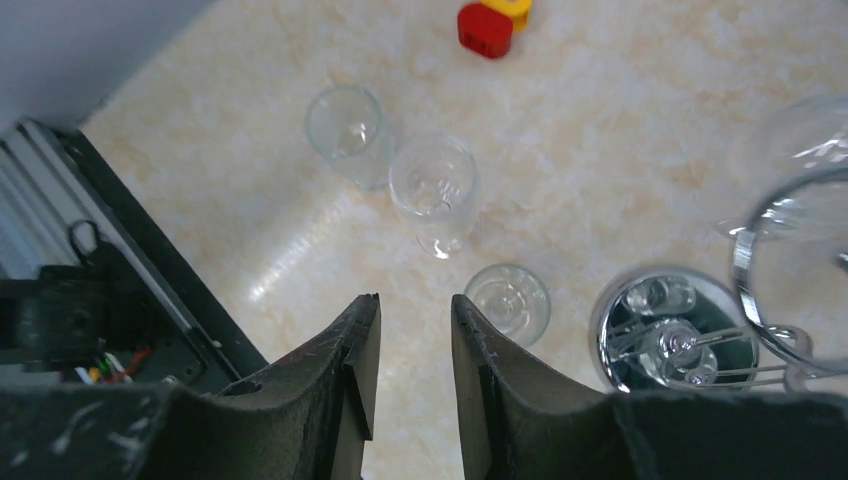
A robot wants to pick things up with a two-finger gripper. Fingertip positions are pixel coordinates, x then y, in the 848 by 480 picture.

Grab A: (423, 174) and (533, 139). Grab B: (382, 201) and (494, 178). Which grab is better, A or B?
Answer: B

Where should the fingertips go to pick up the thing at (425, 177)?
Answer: [[383, 206], [490, 173]]

